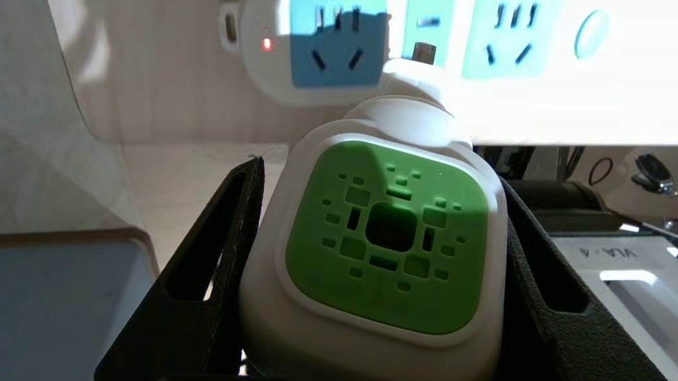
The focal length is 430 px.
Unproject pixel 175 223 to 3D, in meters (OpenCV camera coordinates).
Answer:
(-0.469, 0.097, 1.233)

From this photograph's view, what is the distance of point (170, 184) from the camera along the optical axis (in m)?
1.140

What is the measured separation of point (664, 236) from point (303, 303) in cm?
49.1

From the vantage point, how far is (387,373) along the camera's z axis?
0.069 meters

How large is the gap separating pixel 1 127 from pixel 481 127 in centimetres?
120.3

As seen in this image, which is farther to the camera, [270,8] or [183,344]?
[270,8]

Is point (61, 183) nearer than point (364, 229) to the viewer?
No

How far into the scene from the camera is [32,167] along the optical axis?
1069 millimetres

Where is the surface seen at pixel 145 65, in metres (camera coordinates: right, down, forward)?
(-0.069, -0.045, 0.153)

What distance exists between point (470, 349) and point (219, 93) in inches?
5.08

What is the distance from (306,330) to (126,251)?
128.6cm

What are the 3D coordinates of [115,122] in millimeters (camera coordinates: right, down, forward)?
(-85, -26, 162)

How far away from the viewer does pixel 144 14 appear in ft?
0.474

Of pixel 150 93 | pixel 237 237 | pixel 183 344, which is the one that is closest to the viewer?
pixel 183 344

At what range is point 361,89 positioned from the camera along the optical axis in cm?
14.4

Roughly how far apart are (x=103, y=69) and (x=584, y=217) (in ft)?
1.503

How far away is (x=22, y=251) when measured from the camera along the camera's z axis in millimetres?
1190

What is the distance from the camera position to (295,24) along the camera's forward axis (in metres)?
0.131

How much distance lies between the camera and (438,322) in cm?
7.2

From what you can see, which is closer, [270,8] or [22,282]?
[270,8]

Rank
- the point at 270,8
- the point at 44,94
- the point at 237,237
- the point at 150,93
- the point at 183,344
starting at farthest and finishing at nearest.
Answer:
1. the point at 44,94
2. the point at 150,93
3. the point at 270,8
4. the point at 237,237
5. the point at 183,344

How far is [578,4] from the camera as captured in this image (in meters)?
0.132
